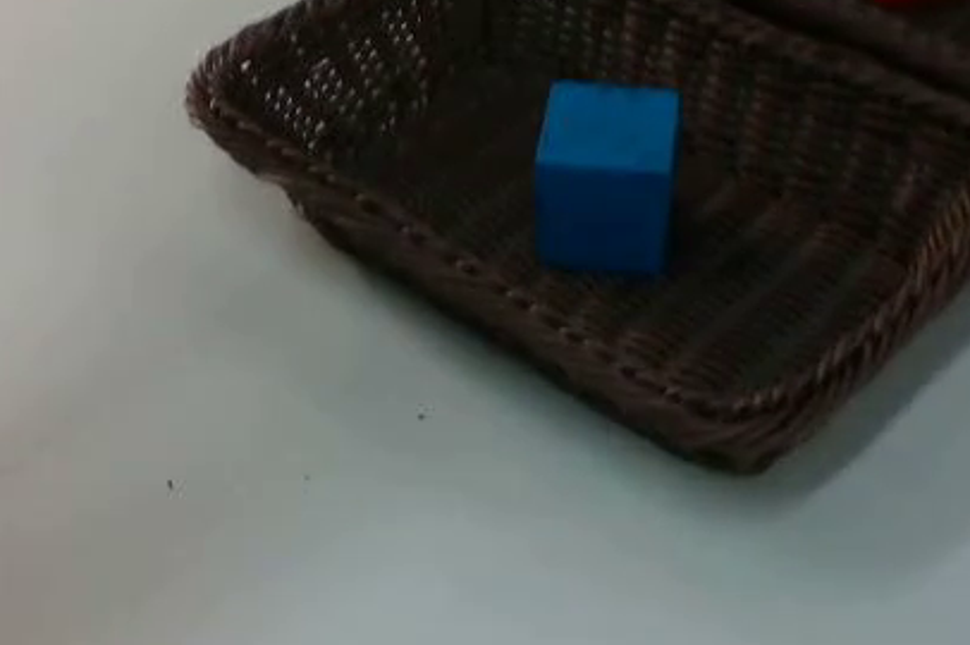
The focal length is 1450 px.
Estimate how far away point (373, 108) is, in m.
0.62
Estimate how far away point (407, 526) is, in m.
0.49
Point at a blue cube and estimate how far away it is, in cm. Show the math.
Pixel: (608, 146)
Edge pixels: (596, 271), (613, 83)
Size in the image = sqrt((613 - 596)**2 + (271 - 83)**2) = 189 px
Real size ~ 7.0 cm
Distance from the camera = focal length * real size / size in the image = 1450 * 7.0 / 189 = 53.7 cm
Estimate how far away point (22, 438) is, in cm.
52.7
